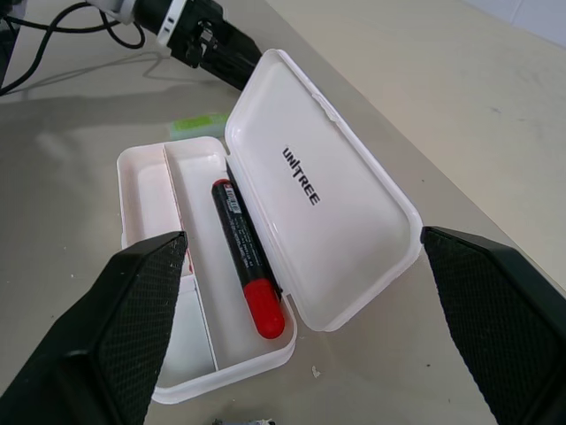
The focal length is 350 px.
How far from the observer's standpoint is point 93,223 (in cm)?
24.3

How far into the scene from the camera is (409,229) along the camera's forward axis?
14.8 centimetres

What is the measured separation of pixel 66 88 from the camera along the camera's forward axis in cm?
35.6

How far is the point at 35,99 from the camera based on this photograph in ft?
1.117

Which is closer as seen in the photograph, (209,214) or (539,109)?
(209,214)

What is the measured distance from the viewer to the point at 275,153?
0.795ft

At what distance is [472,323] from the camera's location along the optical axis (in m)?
0.076

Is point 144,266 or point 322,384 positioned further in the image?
point 322,384

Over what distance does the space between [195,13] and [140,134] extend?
0.381 ft

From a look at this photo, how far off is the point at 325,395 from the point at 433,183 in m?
0.223

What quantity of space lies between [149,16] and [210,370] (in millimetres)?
286

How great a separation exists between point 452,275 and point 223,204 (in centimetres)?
17.6

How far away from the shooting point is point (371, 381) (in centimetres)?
18.5

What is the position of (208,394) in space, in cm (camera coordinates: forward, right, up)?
(17.2, -3.6, -9.1)

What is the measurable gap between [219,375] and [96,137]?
0.245 meters

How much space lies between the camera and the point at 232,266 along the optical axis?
226mm

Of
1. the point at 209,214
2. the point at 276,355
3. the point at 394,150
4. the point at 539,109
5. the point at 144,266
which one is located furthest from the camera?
the point at 539,109

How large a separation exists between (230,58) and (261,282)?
221 millimetres

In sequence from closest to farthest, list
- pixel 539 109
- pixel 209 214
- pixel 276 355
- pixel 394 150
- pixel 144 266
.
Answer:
pixel 144 266
pixel 276 355
pixel 209 214
pixel 394 150
pixel 539 109

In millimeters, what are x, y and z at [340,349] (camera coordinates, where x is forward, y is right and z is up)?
(195, 33, -78)

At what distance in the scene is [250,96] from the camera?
0.861 ft

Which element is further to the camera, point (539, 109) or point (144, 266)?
point (539, 109)

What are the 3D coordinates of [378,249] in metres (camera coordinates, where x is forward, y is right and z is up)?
(0.164, 0.046, -0.018)
